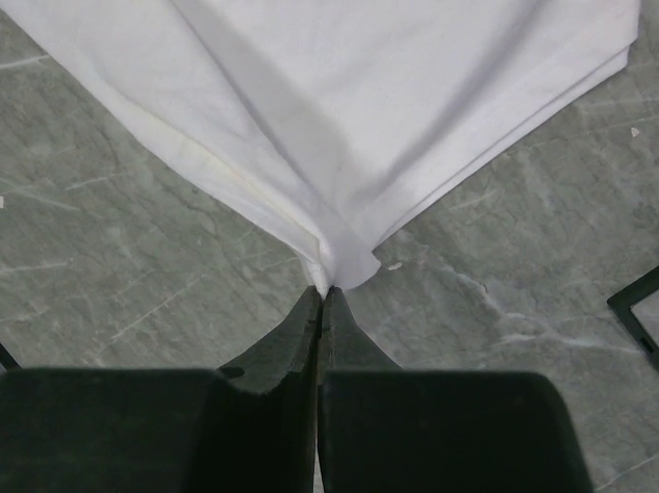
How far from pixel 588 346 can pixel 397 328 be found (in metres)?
0.123

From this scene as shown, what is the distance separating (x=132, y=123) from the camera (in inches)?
9.57

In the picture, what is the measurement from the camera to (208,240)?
0.264 m

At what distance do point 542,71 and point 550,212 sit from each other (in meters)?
0.079

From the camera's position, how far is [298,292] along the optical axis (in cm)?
26.7

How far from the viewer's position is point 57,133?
255 millimetres

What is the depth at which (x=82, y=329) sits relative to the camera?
291 mm

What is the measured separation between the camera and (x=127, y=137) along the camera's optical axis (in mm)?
251

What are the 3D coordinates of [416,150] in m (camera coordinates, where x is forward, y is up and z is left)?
(0.232, 0.055, -0.050)

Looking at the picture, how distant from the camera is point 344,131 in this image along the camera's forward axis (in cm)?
23.5

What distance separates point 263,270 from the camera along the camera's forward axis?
0.870 feet

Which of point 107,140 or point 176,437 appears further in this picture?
point 107,140

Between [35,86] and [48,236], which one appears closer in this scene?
[35,86]

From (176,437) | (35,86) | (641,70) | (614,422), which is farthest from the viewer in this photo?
(614,422)

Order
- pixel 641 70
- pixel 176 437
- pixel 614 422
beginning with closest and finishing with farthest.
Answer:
pixel 176 437 < pixel 641 70 < pixel 614 422

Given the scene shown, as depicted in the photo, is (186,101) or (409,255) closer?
(186,101)

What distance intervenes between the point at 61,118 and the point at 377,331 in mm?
238

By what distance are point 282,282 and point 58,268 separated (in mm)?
155

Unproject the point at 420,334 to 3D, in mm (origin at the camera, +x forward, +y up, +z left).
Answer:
(266, -57, -59)

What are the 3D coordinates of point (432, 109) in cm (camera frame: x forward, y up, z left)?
(22.4, 7.5, -5.7)

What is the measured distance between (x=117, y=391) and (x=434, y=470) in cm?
2.6

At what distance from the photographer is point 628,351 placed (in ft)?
0.838

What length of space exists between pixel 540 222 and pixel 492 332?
76 millimetres
